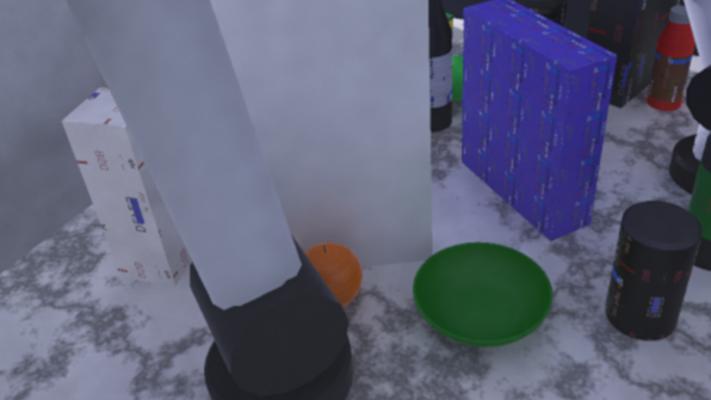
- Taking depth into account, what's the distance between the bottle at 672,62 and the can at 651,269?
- 43.5 centimetres.
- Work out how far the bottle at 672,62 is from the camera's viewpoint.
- 91.3 centimetres.
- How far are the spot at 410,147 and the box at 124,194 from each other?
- 28.7 centimetres.
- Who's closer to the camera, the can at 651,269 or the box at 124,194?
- The can.
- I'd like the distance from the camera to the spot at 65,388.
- 66.6 centimetres.
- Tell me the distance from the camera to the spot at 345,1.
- 57.4 centimetres.
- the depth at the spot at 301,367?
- 57.1 centimetres.
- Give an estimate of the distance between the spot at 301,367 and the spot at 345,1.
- 30.4 centimetres.
